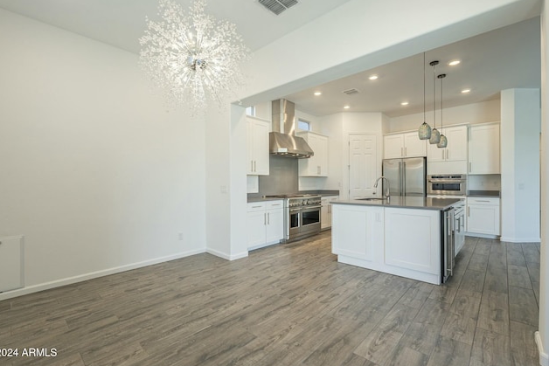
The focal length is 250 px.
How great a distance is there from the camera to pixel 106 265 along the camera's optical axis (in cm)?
345

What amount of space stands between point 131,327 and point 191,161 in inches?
107

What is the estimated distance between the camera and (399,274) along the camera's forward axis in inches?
131

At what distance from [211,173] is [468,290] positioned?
392 centimetres

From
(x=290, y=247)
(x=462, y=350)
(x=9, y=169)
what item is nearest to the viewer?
(x=462, y=350)

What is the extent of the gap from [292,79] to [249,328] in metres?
2.80

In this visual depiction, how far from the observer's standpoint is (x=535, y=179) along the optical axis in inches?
200

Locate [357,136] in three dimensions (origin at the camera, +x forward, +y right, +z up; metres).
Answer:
(6.81, 2.25, 1.26)

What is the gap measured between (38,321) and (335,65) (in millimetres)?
3865

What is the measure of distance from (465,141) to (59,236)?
772cm

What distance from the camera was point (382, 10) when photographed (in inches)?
94.8

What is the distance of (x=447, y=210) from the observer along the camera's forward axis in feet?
10.7

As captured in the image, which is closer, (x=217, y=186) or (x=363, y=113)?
(x=217, y=186)

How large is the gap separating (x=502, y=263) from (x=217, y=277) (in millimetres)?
4255

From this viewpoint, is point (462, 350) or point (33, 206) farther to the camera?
point (33, 206)

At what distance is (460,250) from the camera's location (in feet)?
14.9

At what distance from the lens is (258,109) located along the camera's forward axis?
18.4 ft

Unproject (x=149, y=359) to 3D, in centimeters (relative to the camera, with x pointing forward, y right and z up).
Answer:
(181, -90, -127)

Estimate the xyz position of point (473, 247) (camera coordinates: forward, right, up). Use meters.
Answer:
(4.78, 3.76, -1.22)

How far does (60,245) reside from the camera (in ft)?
10.2

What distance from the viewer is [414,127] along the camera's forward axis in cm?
703

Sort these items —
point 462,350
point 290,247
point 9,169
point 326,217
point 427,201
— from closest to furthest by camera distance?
point 462,350 → point 9,169 → point 427,201 → point 290,247 → point 326,217

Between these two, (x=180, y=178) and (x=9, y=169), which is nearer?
(x=9, y=169)
